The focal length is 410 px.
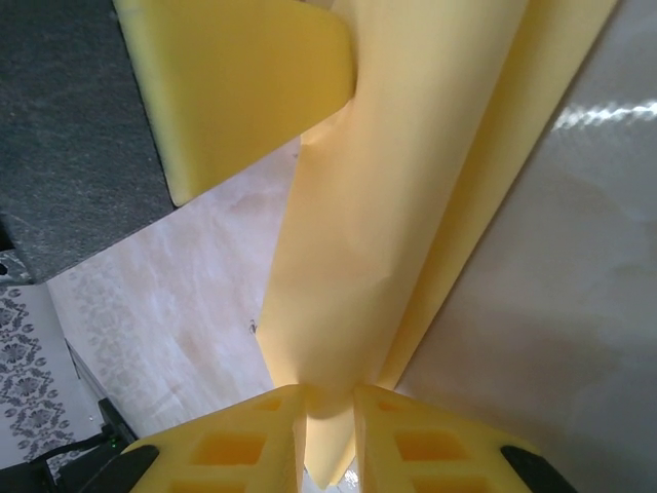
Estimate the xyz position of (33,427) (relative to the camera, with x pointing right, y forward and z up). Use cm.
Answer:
(-46.3, 62.5, -27.7)

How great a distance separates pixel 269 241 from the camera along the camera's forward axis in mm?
120

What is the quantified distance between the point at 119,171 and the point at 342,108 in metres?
0.045

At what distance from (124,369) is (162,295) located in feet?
0.578

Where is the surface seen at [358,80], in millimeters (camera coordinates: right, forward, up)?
(5, 74, 31)

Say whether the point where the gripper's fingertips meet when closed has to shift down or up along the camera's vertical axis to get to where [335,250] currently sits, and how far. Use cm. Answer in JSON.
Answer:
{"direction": "up", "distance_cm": 3.5}

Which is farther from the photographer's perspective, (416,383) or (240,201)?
(240,201)

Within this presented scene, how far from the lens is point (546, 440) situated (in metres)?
0.073

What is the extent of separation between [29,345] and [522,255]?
736mm

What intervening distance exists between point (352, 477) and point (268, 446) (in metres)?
0.073

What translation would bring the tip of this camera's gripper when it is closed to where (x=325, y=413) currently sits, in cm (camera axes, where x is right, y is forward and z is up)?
(-0.1, 0.6, -0.5)

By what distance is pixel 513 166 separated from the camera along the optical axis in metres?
0.063

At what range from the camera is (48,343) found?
61.6 cm

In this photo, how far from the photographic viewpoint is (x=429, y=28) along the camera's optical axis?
0.194 ft

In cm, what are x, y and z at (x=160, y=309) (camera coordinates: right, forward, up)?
(-9.1, 21.7, -3.2)

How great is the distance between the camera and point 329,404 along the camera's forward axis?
9.8cm

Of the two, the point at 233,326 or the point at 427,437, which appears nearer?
the point at 427,437

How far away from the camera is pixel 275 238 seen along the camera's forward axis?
0.384 feet

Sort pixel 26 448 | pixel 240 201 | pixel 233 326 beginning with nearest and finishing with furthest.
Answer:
1. pixel 240 201
2. pixel 233 326
3. pixel 26 448

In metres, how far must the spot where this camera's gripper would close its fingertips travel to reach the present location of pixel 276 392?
0.016

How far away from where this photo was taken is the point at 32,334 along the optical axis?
60.2cm

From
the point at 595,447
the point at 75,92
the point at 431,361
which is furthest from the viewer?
the point at 431,361

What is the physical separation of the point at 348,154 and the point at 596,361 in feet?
0.184

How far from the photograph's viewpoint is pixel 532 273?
66 mm

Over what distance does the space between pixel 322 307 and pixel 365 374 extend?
0.018 meters

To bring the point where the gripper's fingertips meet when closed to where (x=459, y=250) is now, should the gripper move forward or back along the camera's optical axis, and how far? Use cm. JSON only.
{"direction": "back", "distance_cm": 1.9}

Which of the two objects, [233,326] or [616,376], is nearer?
[616,376]
